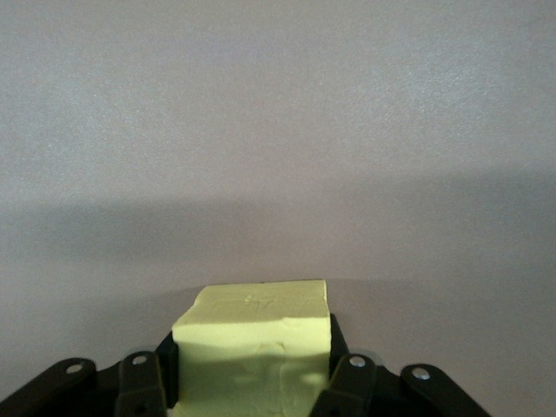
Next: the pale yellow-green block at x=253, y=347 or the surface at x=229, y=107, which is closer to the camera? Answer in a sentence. Comparing the pale yellow-green block at x=253, y=347 with the surface at x=229, y=107, the nearer to the camera is the pale yellow-green block at x=253, y=347.
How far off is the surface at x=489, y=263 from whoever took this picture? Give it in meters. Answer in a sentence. The range from the camera to the surface at x=489, y=263 is 0.168 m.
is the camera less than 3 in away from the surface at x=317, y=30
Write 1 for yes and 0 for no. 0
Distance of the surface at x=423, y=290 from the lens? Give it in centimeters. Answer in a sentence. Looking through the camera, the surface at x=423, y=290 is about 17.2 cm away.
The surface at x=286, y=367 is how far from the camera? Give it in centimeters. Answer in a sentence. The surface at x=286, y=367 sits 11.8 cm from the camera.
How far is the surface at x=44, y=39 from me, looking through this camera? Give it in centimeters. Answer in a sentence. In this image, the depth of the surface at x=44, y=39 is roughly 16.2 cm.
